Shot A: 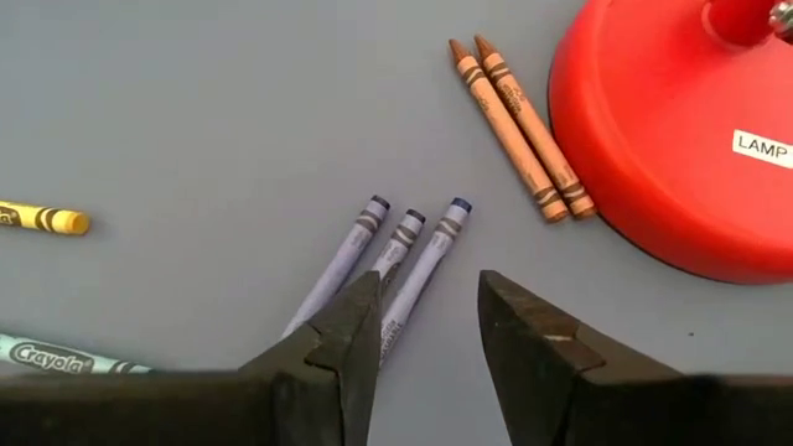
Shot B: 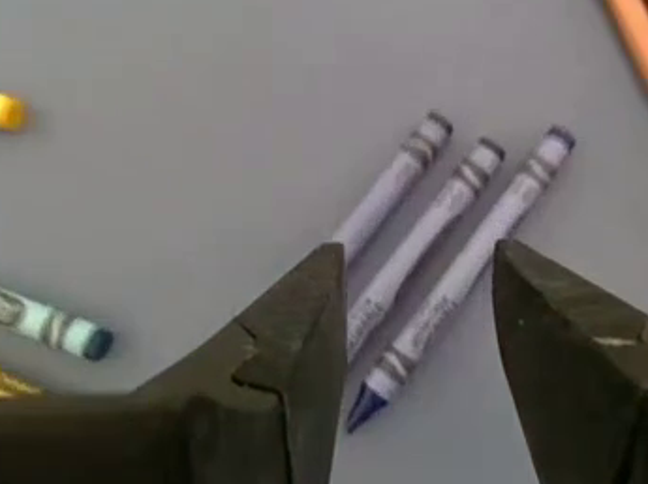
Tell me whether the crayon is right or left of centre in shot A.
right
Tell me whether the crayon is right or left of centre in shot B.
left
